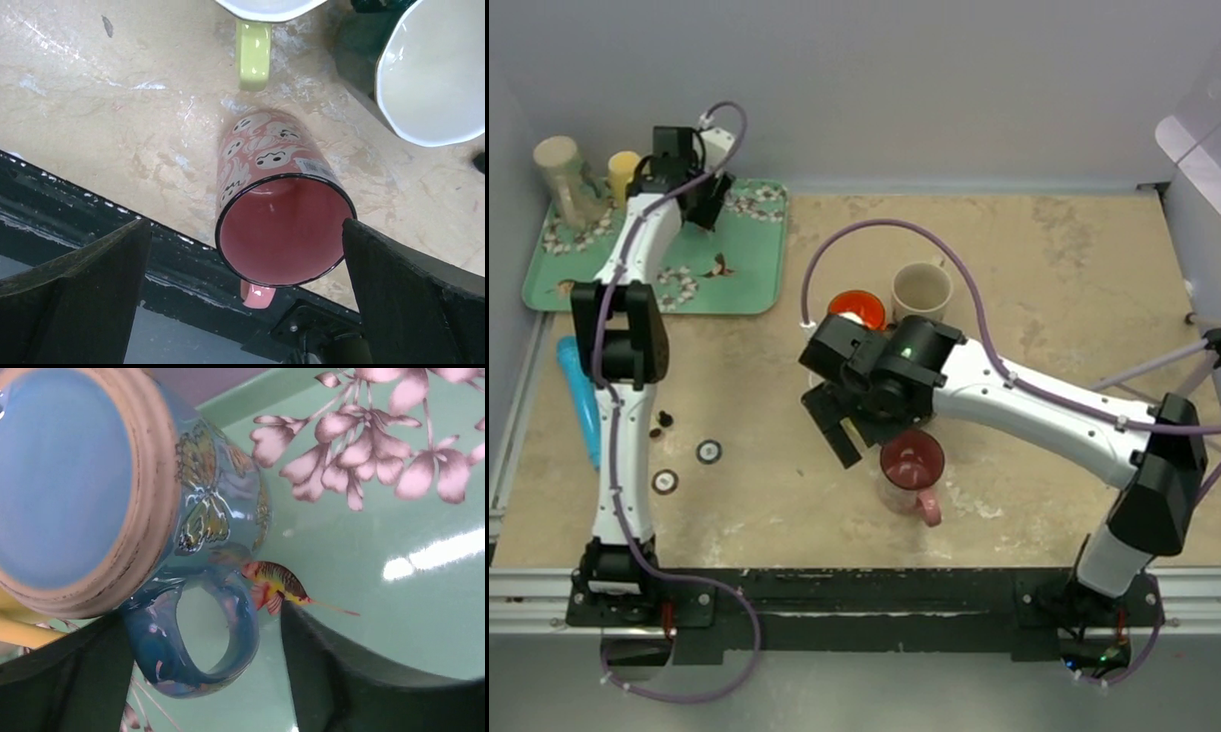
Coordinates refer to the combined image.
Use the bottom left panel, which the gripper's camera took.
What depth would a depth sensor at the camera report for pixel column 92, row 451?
84 millimeters
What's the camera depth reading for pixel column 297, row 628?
113 millimeters
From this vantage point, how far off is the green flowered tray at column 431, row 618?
165 millimeters
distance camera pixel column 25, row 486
93 millimeters
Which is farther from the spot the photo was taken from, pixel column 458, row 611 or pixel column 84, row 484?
pixel column 458, row 611
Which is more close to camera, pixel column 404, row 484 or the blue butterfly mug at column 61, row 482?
the blue butterfly mug at column 61, row 482
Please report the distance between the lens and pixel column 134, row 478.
81 millimeters
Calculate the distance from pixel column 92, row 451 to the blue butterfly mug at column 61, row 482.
14 millimeters
